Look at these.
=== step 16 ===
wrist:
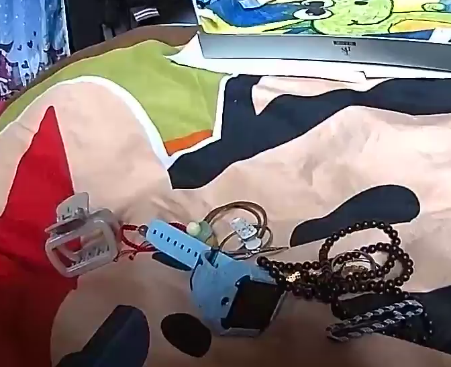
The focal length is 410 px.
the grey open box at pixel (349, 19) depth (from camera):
50.0 cm
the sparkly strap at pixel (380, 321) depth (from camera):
18.9 cm
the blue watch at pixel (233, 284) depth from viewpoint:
21.3 cm
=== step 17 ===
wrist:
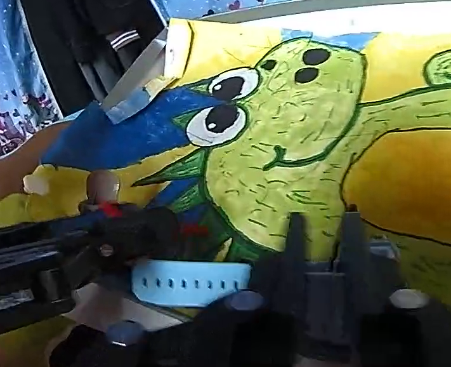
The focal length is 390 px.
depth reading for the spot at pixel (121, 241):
15.7 cm
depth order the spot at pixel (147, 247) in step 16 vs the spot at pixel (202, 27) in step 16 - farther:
The spot at pixel (202, 27) in step 16
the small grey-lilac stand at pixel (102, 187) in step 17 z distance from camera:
23.1 cm
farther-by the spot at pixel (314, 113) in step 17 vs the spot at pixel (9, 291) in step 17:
15.0 cm
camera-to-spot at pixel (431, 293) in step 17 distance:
14.9 cm
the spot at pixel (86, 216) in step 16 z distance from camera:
31.7 cm
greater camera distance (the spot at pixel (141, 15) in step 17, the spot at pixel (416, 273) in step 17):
The spot at pixel (141, 15) in step 17
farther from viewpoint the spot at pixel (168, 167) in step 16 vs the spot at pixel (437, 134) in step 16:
The spot at pixel (168, 167) in step 16
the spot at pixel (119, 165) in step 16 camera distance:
42.1 cm
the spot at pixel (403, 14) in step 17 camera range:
25.1 cm
